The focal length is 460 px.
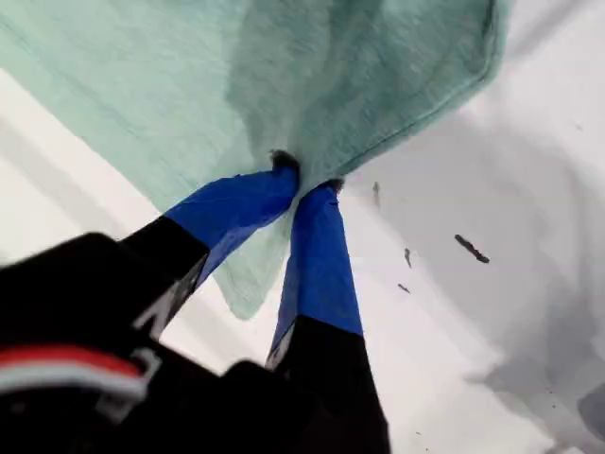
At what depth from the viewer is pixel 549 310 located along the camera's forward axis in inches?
7.66

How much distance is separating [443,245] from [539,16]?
0.308 feet

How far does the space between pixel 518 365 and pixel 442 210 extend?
88 mm

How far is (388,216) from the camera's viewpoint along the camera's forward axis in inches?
8.08

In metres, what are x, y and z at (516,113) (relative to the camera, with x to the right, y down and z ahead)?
(0.073, -0.038, 0.158)

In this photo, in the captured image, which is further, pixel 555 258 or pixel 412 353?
pixel 412 353

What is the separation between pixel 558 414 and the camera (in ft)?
0.727

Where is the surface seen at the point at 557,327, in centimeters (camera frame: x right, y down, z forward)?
(10.9, 4.2, 19.7)

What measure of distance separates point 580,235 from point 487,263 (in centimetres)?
3.7

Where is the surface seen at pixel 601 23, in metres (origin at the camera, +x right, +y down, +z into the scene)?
(0.087, -0.059, 0.134)

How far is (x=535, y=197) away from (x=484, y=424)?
14.1 centimetres

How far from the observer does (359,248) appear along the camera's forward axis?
22.4cm

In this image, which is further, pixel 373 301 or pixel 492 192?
pixel 373 301

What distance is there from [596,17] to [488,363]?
0.157 m

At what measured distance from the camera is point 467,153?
0.173 meters

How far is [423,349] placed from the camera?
242 mm

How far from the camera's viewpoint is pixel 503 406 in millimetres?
236

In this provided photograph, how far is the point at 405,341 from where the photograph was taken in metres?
0.244

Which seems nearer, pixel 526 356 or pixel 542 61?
pixel 542 61

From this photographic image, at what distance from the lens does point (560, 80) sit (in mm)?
146

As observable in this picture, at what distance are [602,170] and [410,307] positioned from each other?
0.346 ft
